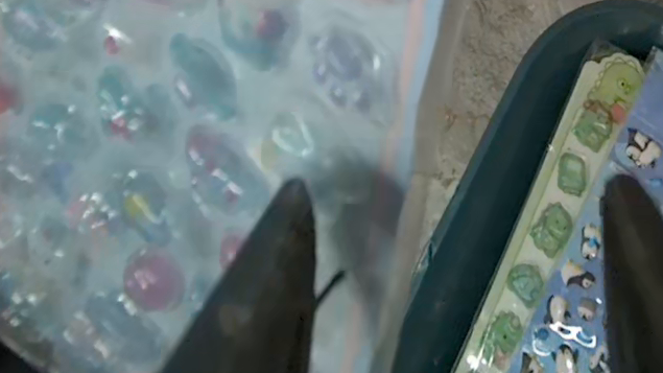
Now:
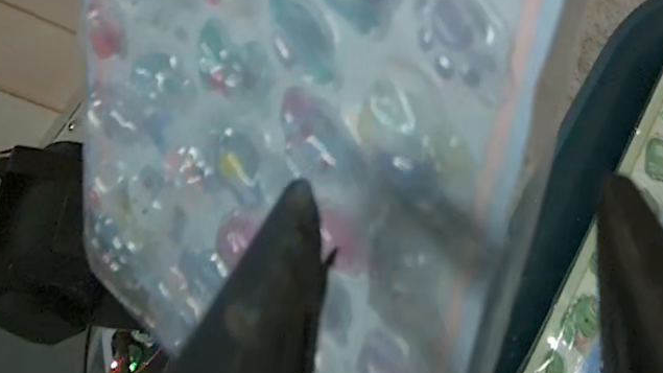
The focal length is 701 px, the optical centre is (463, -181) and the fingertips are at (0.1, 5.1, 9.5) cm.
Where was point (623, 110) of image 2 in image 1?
[537, 127]
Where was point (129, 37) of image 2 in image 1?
[25, 91]
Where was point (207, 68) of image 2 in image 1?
[108, 115]
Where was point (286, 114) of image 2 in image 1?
[191, 151]
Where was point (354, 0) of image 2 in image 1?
[253, 41]
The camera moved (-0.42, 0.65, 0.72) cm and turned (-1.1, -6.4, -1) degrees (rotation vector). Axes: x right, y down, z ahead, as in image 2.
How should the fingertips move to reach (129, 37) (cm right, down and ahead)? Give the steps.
Match in image 1: (25, 91)
Lens distortion: small, but non-square pixels can throw off triangulation
Depth: about 12.6 cm
Right of the camera: about -6.0 cm
Down from the camera: about 3.6 cm
From the fingertips = (right, down, depth) - fingertips = (-6.0, 3.6, 12.6) - (0.1, 5.1, 9.5) = (-6.1, -1.5, 3.1) cm
If I closed now, would that point be between the fingertips? no
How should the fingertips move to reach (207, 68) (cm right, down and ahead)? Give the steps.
Match in image 1: (108, 115)
Lens distortion: small, but non-square pixels can throw off triangulation
Depth: about 11.7 cm
Right of the camera: about -4.3 cm
Down from the camera: about 3.9 cm
From the fingertips = (right, down, depth) - fingertips = (-4.3, 3.9, 11.7) - (0.1, 5.1, 9.5) = (-4.4, -1.2, 2.2) cm
If I closed now, would that point be between the fingertips? no
